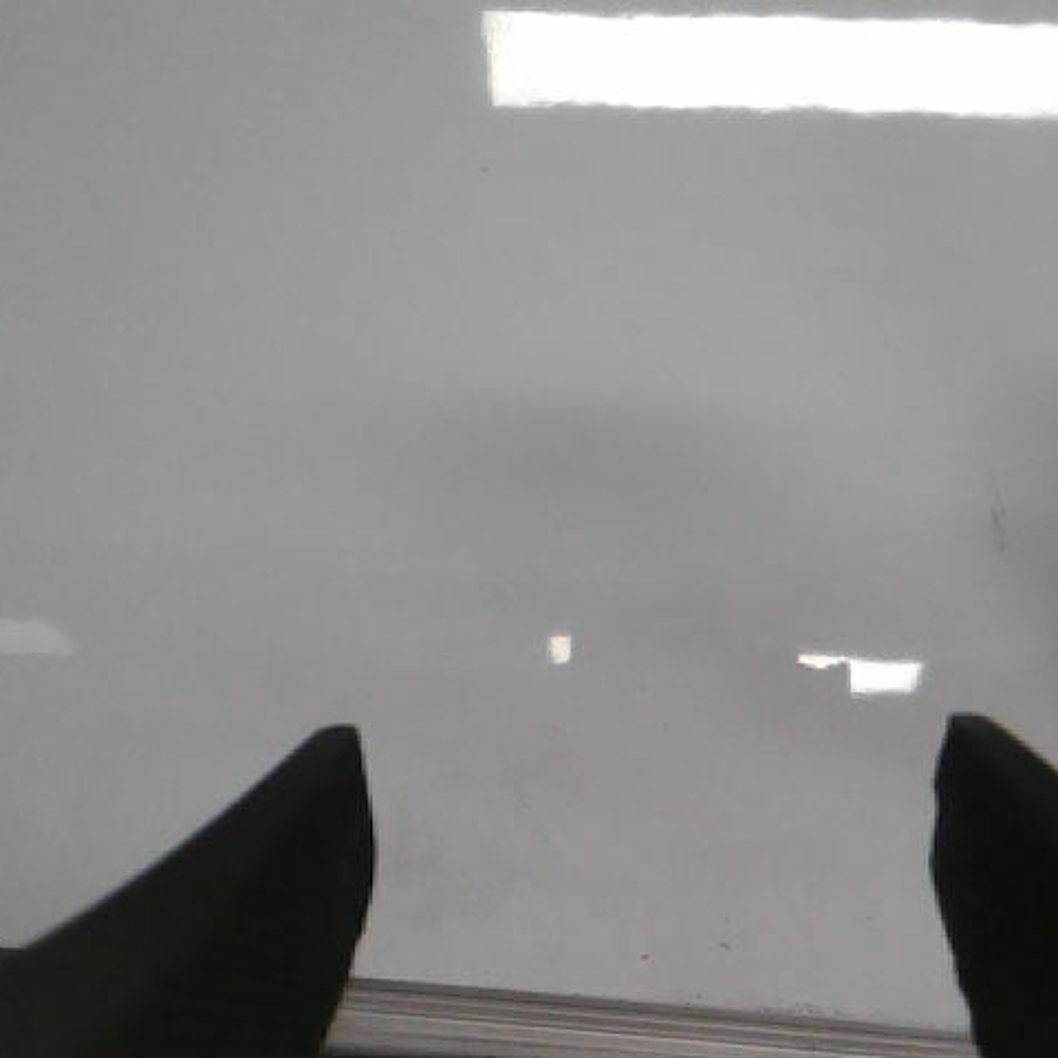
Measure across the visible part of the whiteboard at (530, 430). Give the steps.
True span ≈ 26.2 cm
Endpoints: (530, 56), (530, 988)
Span in the image = 988 - 56 = 932 px
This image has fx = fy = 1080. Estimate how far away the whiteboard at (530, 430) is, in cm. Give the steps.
Depth = focal length · true span / span in the image = 1080 · 26.2 / 932 = 30.4 cm
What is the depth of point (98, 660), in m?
0.31
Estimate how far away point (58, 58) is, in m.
0.31
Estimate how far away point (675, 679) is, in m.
0.30
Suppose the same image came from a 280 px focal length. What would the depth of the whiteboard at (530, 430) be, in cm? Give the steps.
Depth = focal length · true span / span in the image = 280 · 26.2 / 932 = 7.9 cm
